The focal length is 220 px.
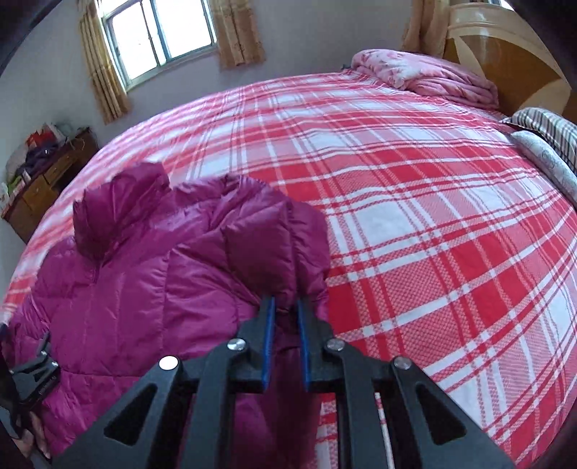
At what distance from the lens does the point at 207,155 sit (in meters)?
0.324

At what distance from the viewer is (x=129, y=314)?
126mm

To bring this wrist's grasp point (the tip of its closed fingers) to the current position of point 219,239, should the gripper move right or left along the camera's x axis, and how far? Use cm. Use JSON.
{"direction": "left", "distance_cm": 4.3}

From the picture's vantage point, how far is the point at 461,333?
0.341ft

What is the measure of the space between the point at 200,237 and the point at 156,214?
8.4cm

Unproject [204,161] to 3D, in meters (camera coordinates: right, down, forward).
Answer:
(-0.121, -0.132, 0.312)

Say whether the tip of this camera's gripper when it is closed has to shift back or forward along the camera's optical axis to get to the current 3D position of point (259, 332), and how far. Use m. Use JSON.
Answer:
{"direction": "back", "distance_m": 0.046}

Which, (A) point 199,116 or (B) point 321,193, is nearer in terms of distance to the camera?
(B) point 321,193

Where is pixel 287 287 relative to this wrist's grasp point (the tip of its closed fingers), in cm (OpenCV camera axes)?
(0.2, -1.4, -0.9)

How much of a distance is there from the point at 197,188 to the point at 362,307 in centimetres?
18.2

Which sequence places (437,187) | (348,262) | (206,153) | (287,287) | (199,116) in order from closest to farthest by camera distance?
(287,287), (348,262), (437,187), (206,153), (199,116)

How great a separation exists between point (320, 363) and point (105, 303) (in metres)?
0.177

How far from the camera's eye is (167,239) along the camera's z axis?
164mm

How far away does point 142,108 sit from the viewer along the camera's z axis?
4.895 ft

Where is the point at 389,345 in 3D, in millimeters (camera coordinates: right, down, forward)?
(67, 62, 116)

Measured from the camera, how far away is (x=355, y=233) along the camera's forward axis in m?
0.176

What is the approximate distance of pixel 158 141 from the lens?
1.631 ft

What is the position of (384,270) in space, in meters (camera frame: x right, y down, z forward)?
(0.076, 0.018, 0.151)

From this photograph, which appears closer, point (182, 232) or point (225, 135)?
point (182, 232)

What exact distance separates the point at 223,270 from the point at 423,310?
13.7 cm

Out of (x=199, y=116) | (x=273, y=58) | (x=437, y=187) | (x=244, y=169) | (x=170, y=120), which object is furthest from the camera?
(x=273, y=58)

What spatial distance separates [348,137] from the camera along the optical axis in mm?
292

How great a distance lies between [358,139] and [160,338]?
33.5 cm

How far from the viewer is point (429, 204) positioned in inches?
7.18

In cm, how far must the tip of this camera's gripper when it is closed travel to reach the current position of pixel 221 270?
4.6

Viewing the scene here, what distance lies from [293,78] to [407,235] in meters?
1.006

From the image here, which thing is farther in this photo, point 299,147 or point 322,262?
point 299,147
